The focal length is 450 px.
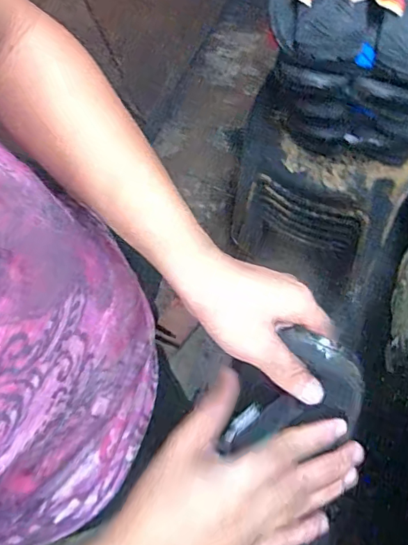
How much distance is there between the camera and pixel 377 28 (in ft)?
1.54

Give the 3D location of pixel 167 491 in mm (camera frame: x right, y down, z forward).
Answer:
(-16, 130, 348)

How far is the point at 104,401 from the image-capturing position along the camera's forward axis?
1.443ft

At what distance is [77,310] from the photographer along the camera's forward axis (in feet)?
1.15

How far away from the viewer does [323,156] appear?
676 millimetres

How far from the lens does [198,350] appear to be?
69.6 cm

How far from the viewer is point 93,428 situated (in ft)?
1.46

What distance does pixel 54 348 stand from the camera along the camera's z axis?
0.33 meters

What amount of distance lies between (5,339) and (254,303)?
144mm

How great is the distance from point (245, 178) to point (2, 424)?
54.7 centimetres

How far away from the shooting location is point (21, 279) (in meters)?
0.29

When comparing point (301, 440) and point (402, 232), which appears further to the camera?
point (402, 232)

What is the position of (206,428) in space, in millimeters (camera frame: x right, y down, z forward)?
(8, 104, 376)

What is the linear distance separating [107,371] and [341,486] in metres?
0.20

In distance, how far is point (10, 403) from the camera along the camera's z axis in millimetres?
314

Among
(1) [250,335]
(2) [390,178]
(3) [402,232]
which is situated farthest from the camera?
(3) [402,232]

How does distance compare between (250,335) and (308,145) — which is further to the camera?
(308,145)

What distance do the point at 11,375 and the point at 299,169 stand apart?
1.646 feet

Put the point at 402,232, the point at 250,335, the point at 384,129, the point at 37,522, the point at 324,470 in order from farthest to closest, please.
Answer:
the point at 402,232 → the point at 384,129 → the point at 37,522 → the point at 324,470 → the point at 250,335

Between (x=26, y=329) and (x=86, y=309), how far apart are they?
6.7 cm

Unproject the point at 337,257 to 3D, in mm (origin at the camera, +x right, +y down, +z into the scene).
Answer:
(239, -30, 790)

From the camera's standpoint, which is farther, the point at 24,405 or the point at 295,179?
the point at 295,179

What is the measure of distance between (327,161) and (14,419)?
52.6 centimetres
